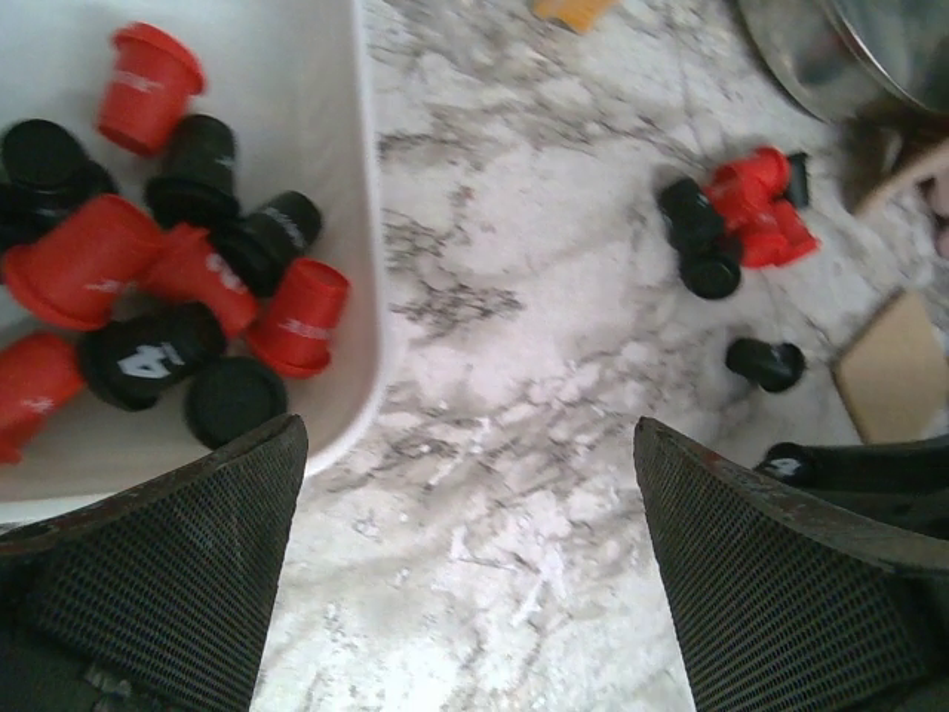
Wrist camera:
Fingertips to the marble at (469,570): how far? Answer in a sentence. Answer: From the end effector fingertips to the marble at (469,570) it is 16.3 cm.
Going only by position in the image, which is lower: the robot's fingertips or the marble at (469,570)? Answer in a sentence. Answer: In the image, the marble at (469,570) appears lower than the robot's fingertips.
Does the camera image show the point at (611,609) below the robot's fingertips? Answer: Yes.
